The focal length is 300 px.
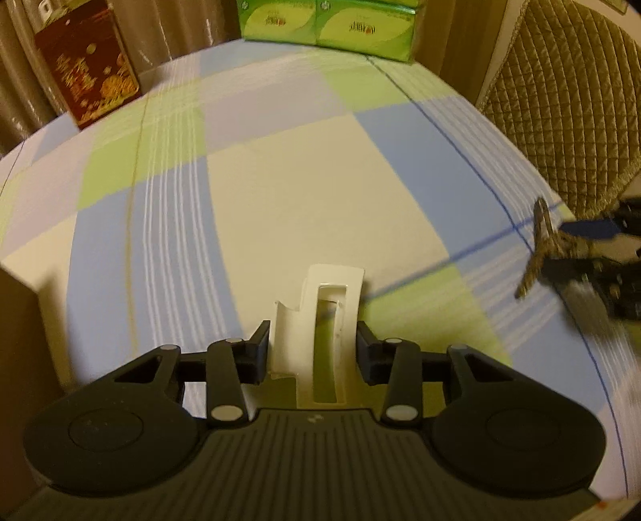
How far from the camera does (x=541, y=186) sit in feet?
0.738

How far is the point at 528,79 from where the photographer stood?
46.9cm

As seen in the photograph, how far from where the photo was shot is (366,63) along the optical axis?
1.066ft

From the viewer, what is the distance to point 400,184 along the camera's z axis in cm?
22.4

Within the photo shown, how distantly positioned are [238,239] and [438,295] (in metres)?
0.140

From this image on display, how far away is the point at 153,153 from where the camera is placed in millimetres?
252

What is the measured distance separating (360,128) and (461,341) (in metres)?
0.202

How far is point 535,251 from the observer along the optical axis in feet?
0.600

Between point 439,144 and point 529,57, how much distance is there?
550 millimetres

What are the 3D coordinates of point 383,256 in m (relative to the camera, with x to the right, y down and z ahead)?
(0.046, 0.001, 0.194)

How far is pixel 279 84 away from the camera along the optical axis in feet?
0.987

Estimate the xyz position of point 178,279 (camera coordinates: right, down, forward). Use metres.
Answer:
(-0.092, 0.017, 0.188)

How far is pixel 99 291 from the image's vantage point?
7.20 inches

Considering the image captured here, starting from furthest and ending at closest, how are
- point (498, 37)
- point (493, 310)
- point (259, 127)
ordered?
point (498, 37) → point (259, 127) → point (493, 310)

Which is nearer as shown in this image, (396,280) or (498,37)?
(396,280)

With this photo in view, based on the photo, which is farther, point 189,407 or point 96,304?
point 96,304

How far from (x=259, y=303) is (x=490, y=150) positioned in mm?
257

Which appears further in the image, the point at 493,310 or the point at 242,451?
the point at 493,310

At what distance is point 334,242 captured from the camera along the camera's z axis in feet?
0.654

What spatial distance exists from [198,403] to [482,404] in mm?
148

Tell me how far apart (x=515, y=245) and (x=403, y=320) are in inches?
4.56

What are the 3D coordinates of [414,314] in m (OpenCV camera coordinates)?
(0.062, 0.037, 0.174)

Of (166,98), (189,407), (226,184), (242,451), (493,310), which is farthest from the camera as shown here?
(166,98)
